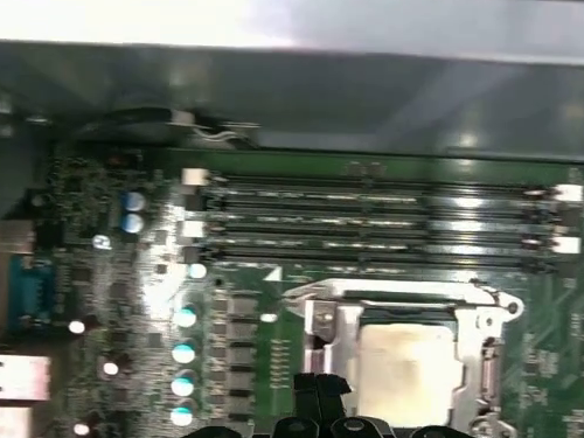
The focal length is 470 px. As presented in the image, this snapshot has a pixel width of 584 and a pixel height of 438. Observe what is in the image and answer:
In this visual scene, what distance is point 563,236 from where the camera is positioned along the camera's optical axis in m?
0.183

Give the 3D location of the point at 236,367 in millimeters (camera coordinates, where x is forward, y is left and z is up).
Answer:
(195, 23, -62)

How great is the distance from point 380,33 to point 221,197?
15.0cm

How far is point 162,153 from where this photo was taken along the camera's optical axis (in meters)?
0.196

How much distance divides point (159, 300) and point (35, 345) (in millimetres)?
49

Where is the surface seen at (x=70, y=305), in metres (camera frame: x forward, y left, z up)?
(0.196, 0.094, -0.037)

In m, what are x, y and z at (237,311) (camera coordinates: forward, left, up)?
(0.195, 0.023, -0.039)

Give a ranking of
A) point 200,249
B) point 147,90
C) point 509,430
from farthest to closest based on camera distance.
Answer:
point 509,430
point 200,249
point 147,90

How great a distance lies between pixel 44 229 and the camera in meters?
0.192

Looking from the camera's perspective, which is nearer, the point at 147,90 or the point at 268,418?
the point at 147,90

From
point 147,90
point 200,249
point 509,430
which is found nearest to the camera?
point 147,90

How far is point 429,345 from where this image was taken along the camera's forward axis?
0.192 meters

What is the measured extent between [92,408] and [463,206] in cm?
18.0

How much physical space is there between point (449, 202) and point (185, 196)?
10.9cm

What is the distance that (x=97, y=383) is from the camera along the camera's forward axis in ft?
0.647

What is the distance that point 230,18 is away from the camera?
0.047m

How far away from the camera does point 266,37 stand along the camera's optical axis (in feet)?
0.156

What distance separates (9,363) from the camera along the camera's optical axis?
167mm

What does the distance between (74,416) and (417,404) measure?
0.478 feet

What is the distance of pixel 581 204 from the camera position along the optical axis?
20.0cm

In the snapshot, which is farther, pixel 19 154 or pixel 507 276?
pixel 507 276

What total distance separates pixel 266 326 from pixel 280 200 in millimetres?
54
